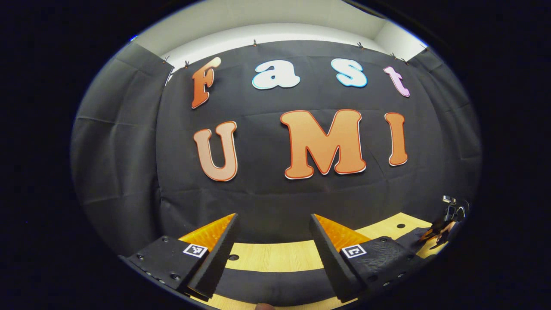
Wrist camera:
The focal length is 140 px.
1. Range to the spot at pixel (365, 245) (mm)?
58 millimetres
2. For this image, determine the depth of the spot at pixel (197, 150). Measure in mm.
709 millimetres
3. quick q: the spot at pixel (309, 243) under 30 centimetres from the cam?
nope
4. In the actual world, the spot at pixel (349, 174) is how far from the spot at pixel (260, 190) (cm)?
42.9 centimetres
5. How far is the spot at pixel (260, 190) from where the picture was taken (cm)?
64.2 centimetres
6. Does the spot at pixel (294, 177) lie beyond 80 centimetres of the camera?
nope
